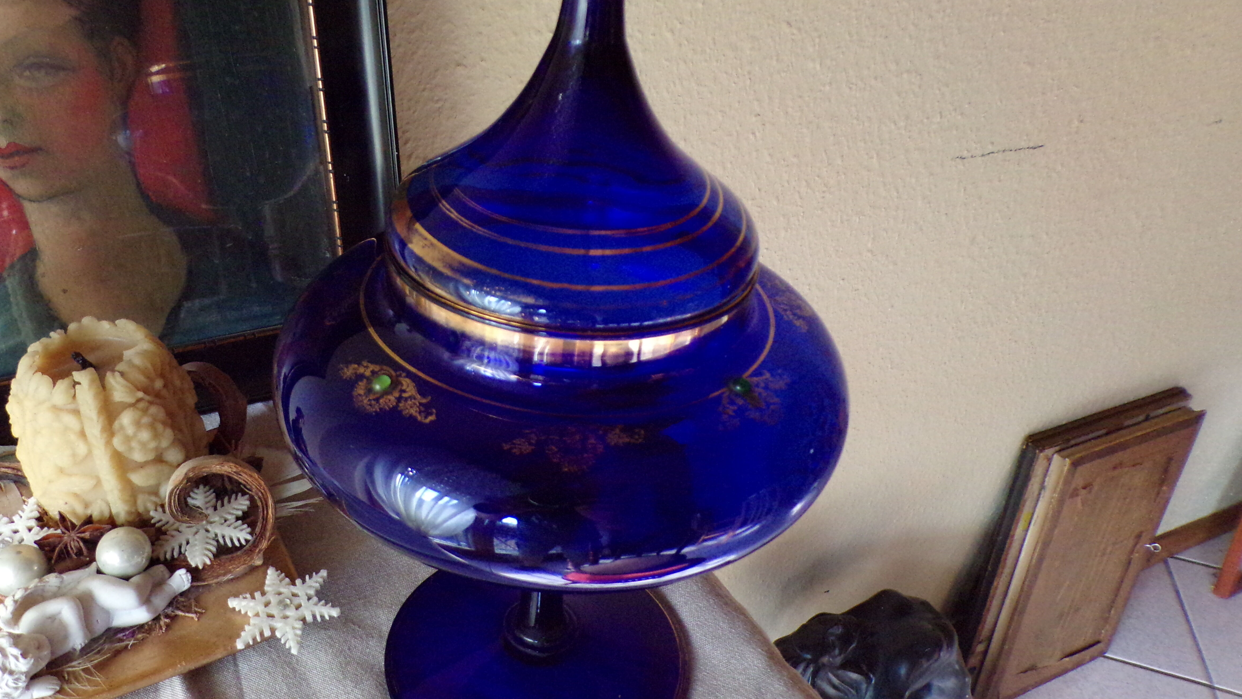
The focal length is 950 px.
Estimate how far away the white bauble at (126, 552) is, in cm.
37.2
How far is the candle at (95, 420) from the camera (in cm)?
41.2
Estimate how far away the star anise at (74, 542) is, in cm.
38.1
